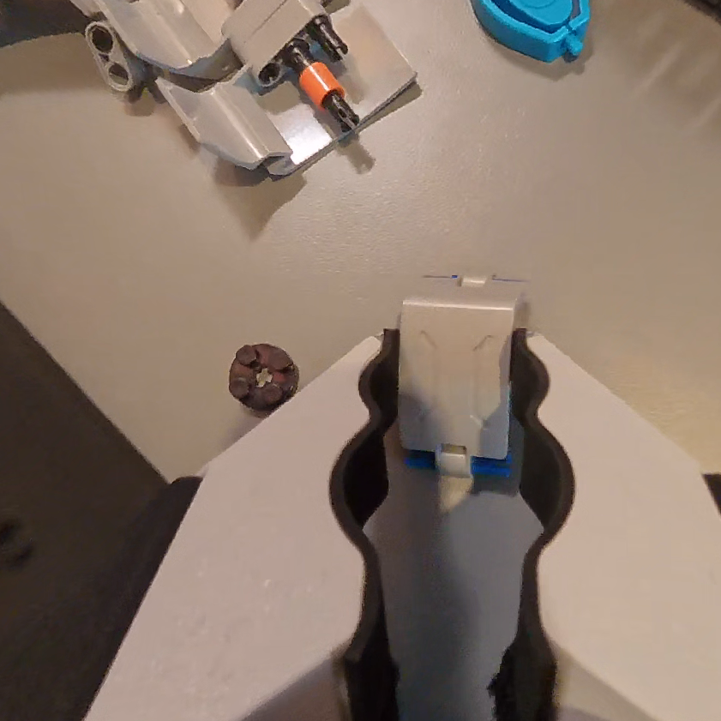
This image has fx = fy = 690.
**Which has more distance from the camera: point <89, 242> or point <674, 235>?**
My answer is point <89, 242>.

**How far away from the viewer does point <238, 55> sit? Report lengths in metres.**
About 0.176 m from the camera.

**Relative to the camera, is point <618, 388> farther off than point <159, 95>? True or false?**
False.

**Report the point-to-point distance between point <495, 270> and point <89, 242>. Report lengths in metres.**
Roughly 0.101 m in a straight line.

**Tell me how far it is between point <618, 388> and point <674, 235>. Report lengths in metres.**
0.040 m

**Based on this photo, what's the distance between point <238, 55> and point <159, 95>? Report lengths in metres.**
~0.027 m

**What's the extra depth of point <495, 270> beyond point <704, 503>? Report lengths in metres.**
Point <495, 270> is farther by 0.082 m.

